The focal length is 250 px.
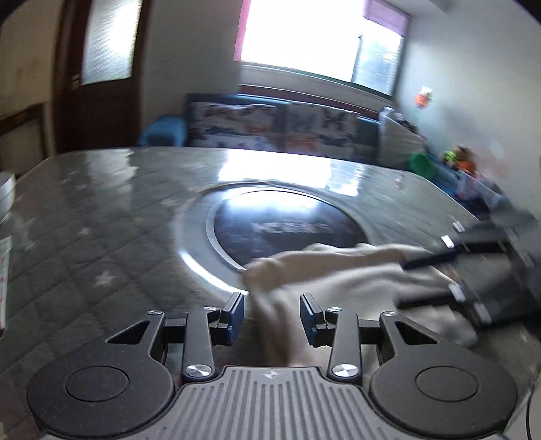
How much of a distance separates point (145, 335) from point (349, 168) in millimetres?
645

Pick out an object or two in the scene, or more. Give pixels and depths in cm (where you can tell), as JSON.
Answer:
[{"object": "glossy grey table", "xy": [101, 217], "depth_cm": 28.0}, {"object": "window", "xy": [321, 34]}, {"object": "dark round inset", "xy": [287, 227], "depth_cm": 34.3}, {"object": "cream garment", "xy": [341, 278]}]

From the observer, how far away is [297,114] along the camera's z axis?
67.79 inches

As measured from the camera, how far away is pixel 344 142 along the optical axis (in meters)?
1.87

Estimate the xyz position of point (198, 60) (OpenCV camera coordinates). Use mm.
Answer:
(-557, -1324, 1468)

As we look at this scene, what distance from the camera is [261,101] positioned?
66.06 inches

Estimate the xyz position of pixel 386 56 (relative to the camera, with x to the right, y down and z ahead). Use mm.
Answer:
(1460, -2327, 2342)

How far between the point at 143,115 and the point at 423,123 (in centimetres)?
283.8

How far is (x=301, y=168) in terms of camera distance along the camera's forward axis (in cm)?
54.4

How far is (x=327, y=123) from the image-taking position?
1790 mm

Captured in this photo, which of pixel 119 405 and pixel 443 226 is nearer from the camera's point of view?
pixel 119 405

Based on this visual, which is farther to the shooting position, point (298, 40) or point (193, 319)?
point (298, 40)

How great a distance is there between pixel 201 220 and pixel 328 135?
1.77 metres

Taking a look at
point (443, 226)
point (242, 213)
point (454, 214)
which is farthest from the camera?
point (454, 214)

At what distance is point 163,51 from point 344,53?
2061 millimetres

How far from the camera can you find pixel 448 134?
198.0 cm

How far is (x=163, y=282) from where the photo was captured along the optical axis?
0.717ft

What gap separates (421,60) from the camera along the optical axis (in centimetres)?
204.9
